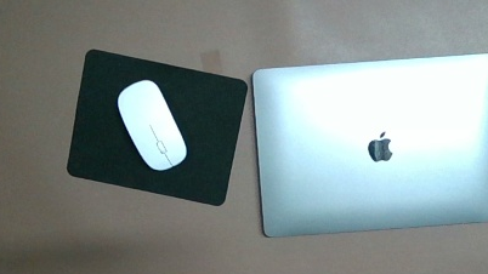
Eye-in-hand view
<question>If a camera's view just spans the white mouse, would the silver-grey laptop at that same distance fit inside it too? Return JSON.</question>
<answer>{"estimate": "no"}</answer>
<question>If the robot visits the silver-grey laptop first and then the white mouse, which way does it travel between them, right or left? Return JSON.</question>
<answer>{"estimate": "left"}</answer>
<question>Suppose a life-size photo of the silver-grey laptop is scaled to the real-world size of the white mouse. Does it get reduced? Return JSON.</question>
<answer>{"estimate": "yes"}</answer>
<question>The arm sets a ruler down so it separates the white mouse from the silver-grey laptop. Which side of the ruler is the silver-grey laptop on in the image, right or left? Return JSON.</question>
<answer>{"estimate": "right"}</answer>
